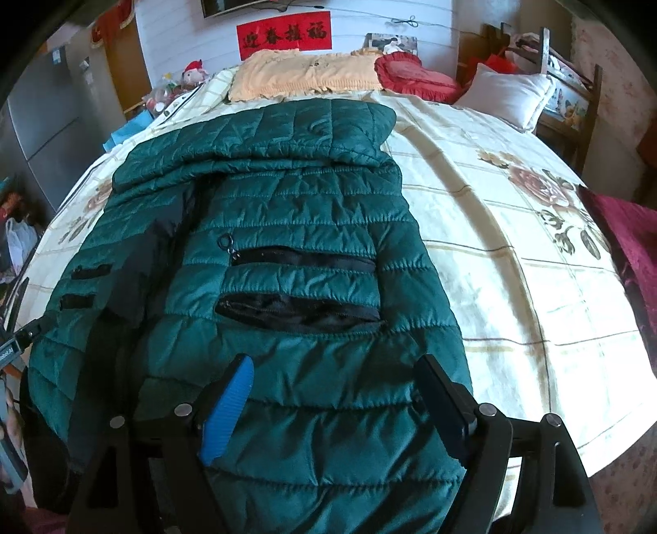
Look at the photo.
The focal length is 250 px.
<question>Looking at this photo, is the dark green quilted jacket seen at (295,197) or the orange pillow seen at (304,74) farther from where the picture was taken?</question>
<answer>orange pillow</answer>
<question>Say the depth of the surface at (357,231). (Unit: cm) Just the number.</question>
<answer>19.2</answer>
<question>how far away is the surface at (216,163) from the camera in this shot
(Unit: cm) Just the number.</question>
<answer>25.0</answer>
